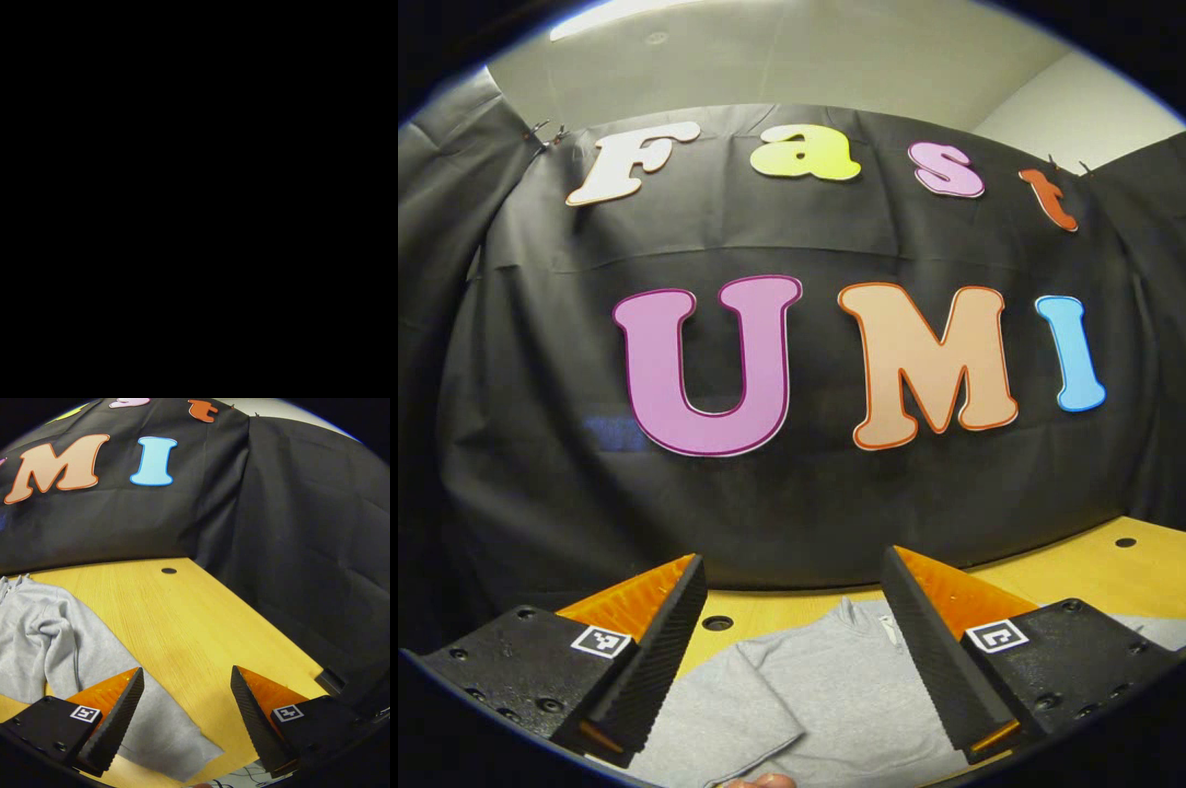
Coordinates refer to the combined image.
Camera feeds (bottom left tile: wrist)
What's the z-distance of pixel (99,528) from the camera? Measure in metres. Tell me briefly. Along the camera's viewing axis, pixel (99,528) is 0.526m out.
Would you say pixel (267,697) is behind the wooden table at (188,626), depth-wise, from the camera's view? No.
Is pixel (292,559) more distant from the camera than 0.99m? No.
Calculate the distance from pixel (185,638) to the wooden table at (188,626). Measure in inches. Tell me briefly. Measured in 3D, the distance from pixel (185,638) to the wooden table at (188,626) is 1.6in.
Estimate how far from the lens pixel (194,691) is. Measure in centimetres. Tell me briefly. From where the picture was taken, pixel (194,691) is about 22.2cm away.
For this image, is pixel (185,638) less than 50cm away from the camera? Yes.
